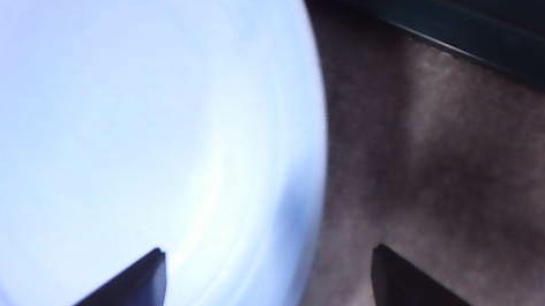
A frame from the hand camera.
Question: my fingertips and the plate @ 107,98, less than 2 inches apart?
a) No b) Yes
Answer: a) No

